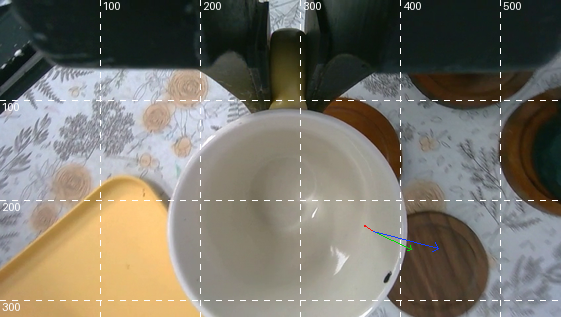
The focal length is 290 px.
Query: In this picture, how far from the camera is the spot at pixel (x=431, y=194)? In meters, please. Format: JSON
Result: {"estimate_m": 0.245}
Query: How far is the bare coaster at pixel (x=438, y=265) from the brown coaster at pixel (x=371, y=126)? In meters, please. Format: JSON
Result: {"estimate_m": 0.128}
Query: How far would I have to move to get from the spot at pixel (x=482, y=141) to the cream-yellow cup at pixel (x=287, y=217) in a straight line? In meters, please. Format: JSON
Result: {"estimate_m": 0.207}
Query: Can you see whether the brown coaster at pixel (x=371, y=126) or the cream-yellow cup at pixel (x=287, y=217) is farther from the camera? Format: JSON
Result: {"estimate": "brown coaster"}
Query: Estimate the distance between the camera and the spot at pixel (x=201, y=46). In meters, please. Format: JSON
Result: {"estimate_m": 0.033}
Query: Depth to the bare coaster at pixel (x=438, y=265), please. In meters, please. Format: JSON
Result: {"estimate_m": 0.235}
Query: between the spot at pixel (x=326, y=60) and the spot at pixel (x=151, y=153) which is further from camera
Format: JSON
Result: {"estimate": "spot at pixel (x=151, y=153)"}
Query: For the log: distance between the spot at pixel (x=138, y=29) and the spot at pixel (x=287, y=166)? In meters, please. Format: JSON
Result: {"estimate_m": 0.111}
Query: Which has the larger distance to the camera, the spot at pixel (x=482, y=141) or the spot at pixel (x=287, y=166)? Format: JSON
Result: {"estimate": "spot at pixel (x=482, y=141)"}
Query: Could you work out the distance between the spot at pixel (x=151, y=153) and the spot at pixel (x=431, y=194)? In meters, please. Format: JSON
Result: {"estimate_m": 0.257}
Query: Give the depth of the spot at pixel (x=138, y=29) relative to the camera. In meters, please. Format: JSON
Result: {"estimate_m": 0.031}
